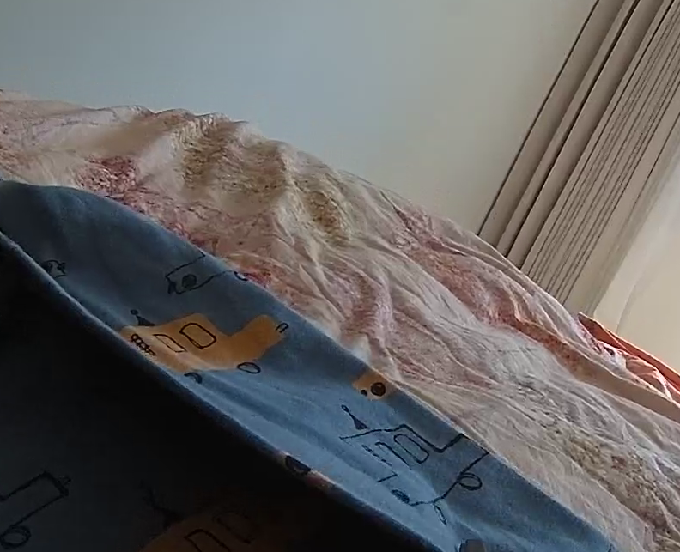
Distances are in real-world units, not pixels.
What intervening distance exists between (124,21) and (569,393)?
1367mm

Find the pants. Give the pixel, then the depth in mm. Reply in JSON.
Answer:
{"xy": [242, 369], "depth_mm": 227}

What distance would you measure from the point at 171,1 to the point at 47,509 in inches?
60.20

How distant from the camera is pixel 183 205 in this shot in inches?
21.33

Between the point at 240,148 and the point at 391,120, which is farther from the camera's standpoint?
the point at 391,120

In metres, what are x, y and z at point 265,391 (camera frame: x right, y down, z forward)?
(-0.026, 0.038, 0.215)

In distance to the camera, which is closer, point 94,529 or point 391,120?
point 94,529

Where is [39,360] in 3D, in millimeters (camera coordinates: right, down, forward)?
(-130, 30, 253)

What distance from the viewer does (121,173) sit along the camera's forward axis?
21.64 inches

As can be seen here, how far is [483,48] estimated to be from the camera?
7.699 feet

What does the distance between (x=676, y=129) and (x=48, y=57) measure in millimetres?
2332

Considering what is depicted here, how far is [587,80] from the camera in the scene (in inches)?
105.66

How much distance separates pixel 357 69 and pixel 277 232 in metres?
1.593

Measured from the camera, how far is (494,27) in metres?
2.327

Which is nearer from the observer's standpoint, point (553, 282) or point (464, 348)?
point (464, 348)

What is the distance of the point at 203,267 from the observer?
0.888 ft

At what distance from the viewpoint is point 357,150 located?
2.177m

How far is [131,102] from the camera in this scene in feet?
5.062
